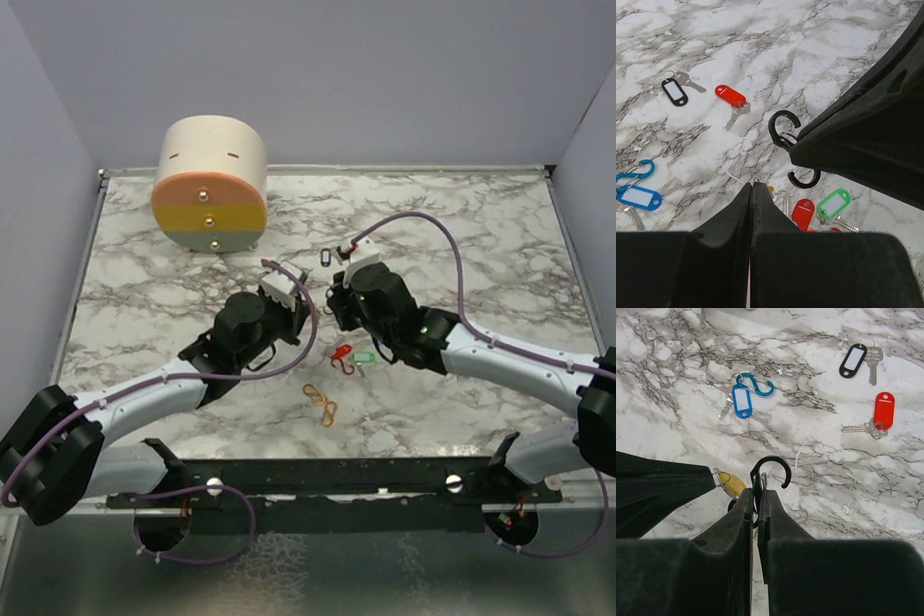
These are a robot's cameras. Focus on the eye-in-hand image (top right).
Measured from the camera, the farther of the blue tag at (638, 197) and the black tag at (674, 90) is the black tag.
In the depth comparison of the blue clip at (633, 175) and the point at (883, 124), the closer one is the point at (883, 124).
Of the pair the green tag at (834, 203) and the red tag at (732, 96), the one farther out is the red tag.
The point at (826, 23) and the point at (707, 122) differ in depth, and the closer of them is the point at (707, 122).
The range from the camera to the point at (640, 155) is 11.7 inches.
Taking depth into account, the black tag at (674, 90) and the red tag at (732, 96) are 3.1 inches apart.
